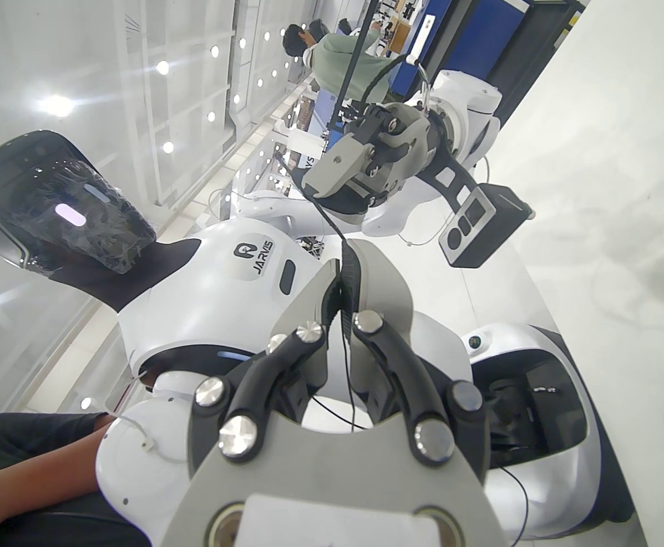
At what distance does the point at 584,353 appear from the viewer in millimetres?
353

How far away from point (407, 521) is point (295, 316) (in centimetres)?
6.1

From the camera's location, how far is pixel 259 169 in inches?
237.88

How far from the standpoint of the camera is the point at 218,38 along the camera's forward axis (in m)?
4.270

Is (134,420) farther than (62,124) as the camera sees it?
No

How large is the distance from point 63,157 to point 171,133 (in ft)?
16.608

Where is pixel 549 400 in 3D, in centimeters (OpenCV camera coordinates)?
(59.6, 34.9, 72.0)

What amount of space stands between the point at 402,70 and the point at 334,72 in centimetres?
63.5

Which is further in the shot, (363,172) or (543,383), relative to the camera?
(543,383)

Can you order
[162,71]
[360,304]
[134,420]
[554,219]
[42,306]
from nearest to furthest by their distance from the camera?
[360,304]
[134,420]
[554,219]
[42,306]
[162,71]

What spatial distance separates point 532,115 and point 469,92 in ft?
1.545

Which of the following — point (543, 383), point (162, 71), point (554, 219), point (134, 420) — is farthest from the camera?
point (162, 71)

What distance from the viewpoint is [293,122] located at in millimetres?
6199

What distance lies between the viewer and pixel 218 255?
39.4 cm

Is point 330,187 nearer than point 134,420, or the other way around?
point 330,187

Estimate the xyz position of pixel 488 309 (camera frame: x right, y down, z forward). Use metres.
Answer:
(0.756, 0.174, 1.286)

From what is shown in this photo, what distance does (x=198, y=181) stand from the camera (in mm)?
5369

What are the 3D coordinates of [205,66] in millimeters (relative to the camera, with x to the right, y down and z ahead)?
(-2211, -3634, 4298)

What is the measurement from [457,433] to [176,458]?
33.8cm

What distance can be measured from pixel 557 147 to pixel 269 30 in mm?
7321

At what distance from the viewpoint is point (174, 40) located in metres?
3.492

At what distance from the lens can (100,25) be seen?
2.462 m

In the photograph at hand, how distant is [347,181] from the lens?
6.86 inches
